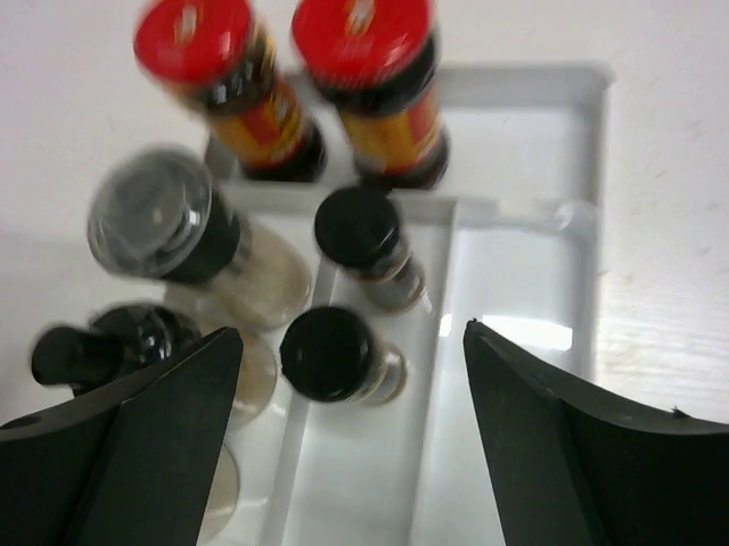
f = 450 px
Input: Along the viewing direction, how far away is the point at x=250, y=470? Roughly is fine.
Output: around 29 cm
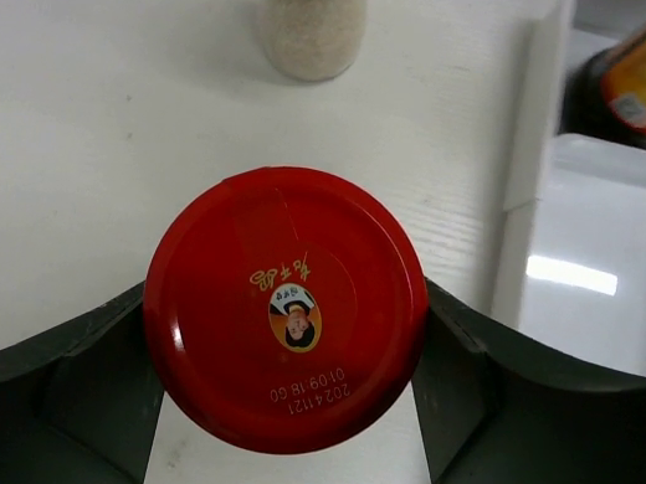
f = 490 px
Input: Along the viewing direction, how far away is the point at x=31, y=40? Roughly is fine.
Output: around 29 cm
